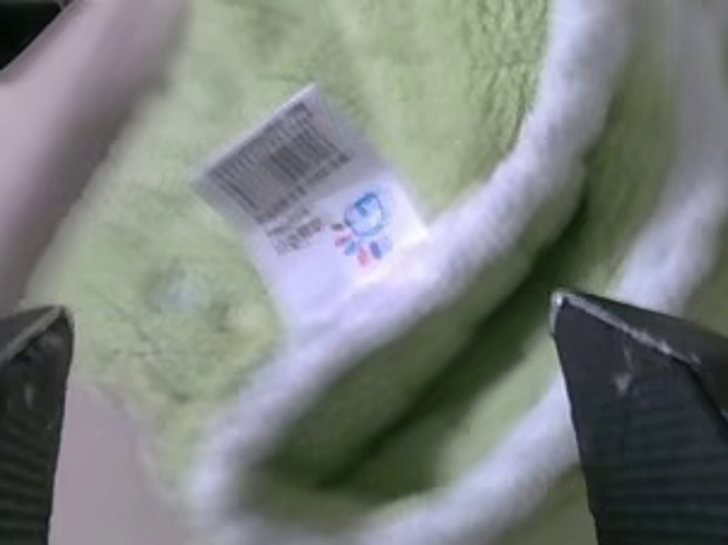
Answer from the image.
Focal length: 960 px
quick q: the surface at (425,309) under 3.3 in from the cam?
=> No
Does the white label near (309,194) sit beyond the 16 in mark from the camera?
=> No
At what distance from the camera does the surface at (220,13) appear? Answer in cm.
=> Roughly 20.7 cm.
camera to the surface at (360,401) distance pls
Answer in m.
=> 0.141 m or so.
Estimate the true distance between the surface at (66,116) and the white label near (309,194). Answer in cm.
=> Around 19.0 cm.
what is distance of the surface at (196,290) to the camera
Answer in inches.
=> Roughly 7.5 in from the viewpoint.
